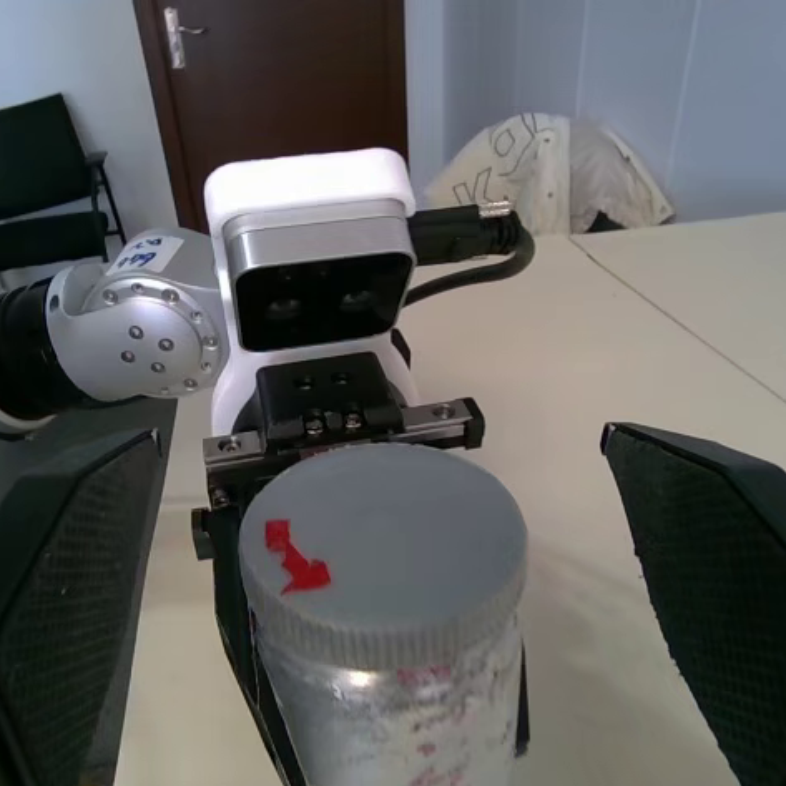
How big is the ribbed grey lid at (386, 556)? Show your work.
Real size ≈ 3.9 cm
Edges: (240, 556), (524, 556)
Size in pixels = 524 - 240 = 284 px
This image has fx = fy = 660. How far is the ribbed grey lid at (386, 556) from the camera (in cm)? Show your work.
Depth = focal length * real size / size in pixels = 660 * 3.9 / 284 = 9.1 cm
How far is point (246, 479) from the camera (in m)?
0.162
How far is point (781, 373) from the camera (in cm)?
44.8
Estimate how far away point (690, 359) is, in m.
0.474
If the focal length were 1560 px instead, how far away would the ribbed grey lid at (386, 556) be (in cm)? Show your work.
Depth = focal length * real size / size in pixels = 1560 * 3.9 / 284 = 21.4 cm
